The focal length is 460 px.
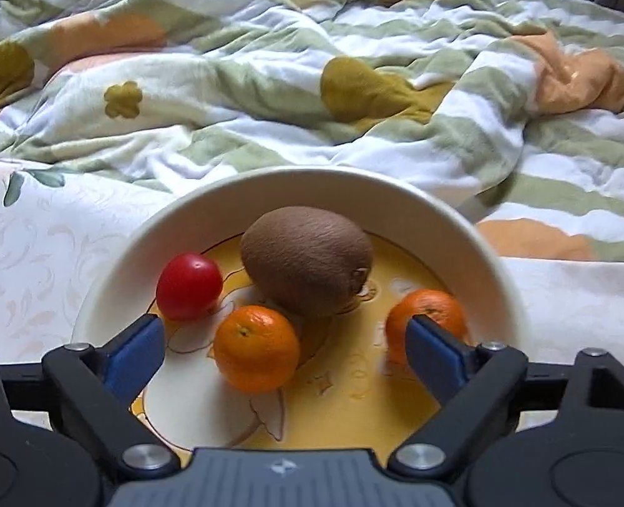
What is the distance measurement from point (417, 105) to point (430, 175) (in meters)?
0.150

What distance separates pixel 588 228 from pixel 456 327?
13.36 inches

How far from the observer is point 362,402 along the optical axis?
19.2 centimetres

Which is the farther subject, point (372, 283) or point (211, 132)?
point (211, 132)

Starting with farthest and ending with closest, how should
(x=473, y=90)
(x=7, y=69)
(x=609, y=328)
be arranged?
(x=7, y=69) > (x=473, y=90) > (x=609, y=328)

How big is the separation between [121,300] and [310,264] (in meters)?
0.092

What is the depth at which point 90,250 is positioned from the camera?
255 millimetres

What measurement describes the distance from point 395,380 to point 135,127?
21.63 inches

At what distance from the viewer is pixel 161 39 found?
0.714 m

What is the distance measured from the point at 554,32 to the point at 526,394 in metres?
0.870

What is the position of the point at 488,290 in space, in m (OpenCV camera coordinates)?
(0.077, 0.017, 0.194)

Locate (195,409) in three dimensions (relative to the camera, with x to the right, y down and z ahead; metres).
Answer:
(-0.050, 0.069, 0.192)

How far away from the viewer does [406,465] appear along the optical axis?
0.060m

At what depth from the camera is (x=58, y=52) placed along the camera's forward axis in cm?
70.3

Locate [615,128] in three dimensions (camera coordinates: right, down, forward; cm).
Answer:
(45.5, -17.3, 56.6)

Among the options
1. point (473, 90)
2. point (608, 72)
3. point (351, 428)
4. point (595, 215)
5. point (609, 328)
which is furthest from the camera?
point (608, 72)

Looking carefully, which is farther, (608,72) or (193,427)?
(608,72)

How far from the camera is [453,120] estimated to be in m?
0.480

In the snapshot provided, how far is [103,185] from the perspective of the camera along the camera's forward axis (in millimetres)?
304

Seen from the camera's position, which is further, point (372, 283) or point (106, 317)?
point (372, 283)

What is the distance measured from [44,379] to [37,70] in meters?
0.872

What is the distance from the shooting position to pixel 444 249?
0.216m

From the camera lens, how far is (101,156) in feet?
1.918
